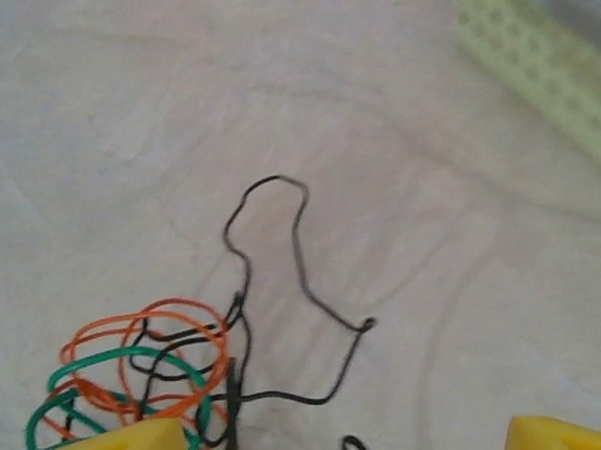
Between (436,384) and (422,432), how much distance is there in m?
0.019

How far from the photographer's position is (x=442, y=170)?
27.8cm

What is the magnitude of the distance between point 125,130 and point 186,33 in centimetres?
9.5

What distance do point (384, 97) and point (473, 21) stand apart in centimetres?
6.0

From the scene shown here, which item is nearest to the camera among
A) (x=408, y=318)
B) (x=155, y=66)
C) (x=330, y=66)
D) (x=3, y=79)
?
(x=408, y=318)

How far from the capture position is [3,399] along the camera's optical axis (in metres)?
0.247

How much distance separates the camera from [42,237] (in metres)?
0.304

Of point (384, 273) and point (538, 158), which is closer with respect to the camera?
point (384, 273)

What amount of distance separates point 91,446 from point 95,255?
219 mm

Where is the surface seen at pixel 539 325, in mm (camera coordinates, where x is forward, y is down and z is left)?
(219, 38, -91)

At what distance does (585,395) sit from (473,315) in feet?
0.159

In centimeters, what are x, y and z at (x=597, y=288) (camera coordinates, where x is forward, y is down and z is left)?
(22.3, 2.5, -11.5)

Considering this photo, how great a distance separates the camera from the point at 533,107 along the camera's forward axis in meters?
0.289

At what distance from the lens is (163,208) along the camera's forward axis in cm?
30.0

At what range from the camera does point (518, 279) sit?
0.233 meters

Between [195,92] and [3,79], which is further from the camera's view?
[3,79]

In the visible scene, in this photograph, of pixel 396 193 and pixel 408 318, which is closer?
pixel 408 318

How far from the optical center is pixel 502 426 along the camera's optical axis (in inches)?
7.81

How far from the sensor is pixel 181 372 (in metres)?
0.239

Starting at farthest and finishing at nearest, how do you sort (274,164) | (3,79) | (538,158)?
(3,79) → (274,164) → (538,158)

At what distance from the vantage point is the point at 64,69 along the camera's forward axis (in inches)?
15.91

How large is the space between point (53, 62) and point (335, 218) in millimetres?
255

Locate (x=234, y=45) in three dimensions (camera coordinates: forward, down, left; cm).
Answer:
(38.2, -11.5, 4.2)
